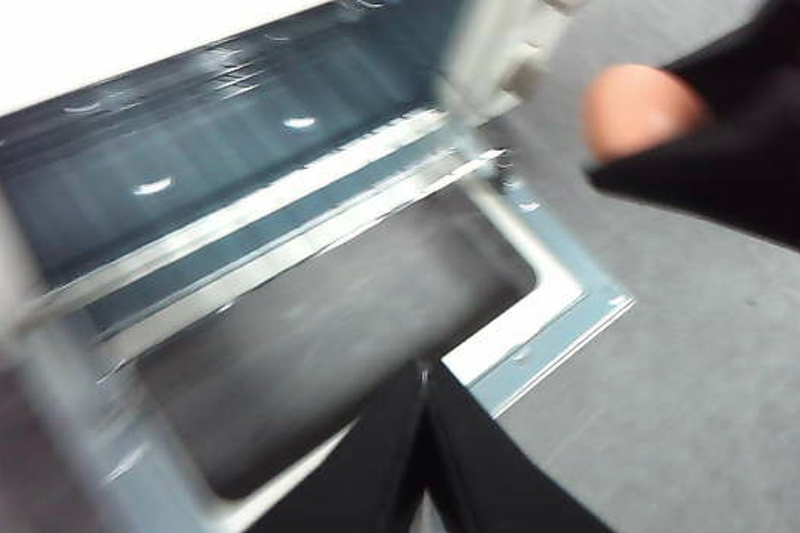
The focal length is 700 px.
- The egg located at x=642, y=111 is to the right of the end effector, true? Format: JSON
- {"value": true}
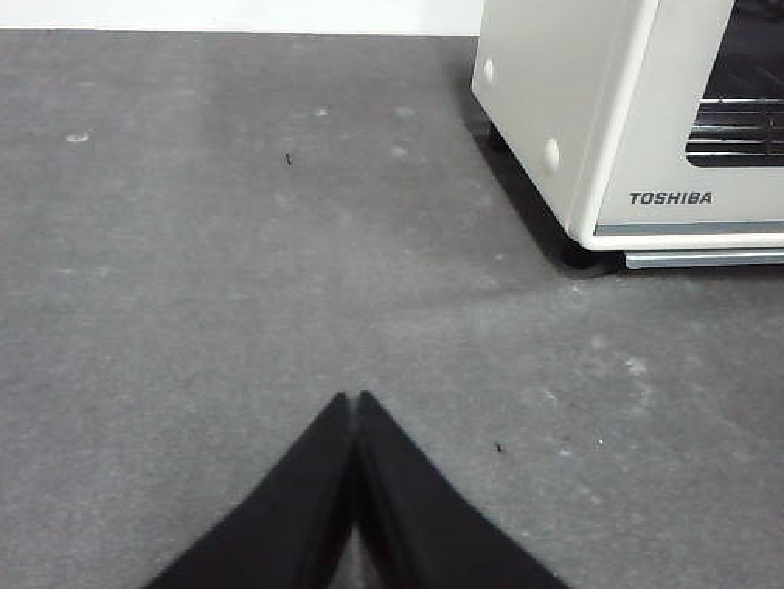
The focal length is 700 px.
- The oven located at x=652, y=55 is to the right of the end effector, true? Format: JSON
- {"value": true}
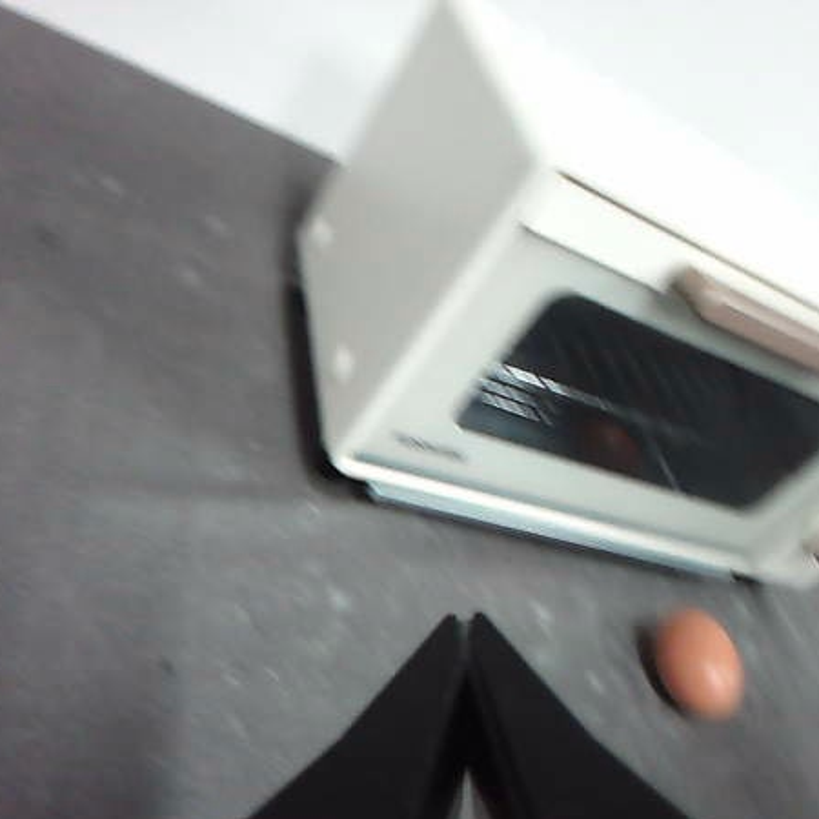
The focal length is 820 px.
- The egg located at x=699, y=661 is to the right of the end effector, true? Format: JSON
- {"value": true}
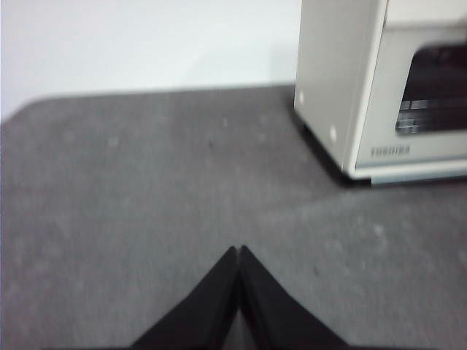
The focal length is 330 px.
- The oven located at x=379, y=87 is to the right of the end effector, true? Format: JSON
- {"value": true}
